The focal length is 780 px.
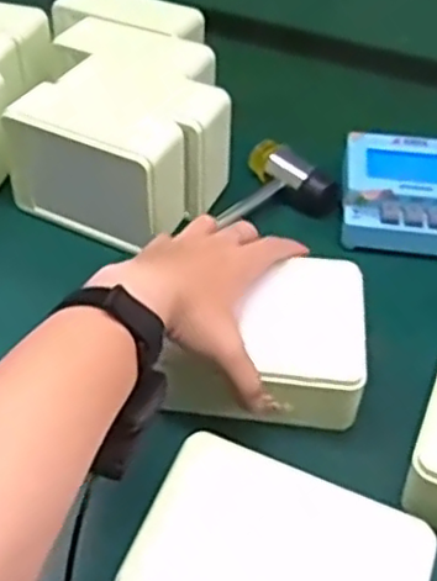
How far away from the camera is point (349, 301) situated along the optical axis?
53.9 cm

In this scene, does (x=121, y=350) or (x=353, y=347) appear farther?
(x=353, y=347)

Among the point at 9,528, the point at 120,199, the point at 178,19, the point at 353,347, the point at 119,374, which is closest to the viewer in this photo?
the point at 9,528

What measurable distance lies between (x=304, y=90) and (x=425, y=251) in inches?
12.11

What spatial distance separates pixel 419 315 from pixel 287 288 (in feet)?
0.45

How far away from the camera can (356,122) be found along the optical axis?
0.85m

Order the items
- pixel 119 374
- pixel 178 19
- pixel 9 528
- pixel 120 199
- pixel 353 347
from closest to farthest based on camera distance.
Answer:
pixel 9 528, pixel 119 374, pixel 353 347, pixel 120 199, pixel 178 19

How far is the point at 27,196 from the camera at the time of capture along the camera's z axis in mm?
640

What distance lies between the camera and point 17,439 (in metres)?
0.36

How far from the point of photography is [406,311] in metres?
0.63

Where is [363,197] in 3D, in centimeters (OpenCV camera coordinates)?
(11.1, -7.2, 61.1)

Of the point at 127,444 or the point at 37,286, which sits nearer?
the point at 127,444

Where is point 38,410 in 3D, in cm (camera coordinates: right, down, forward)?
(-8.5, 5.6, 37.2)

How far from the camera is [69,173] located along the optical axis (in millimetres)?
601

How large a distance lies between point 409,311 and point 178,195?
0.665ft

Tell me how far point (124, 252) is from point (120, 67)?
155 mm

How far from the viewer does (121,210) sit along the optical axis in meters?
0.60

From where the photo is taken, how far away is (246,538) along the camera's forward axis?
43.0 centimetres

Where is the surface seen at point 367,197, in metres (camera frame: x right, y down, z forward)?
(0.113, -0.072, 0.607)

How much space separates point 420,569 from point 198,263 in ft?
0.67

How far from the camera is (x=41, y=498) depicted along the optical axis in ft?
1.19

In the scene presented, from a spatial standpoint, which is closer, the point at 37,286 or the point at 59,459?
the point at 59,459

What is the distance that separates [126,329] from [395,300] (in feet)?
0.95
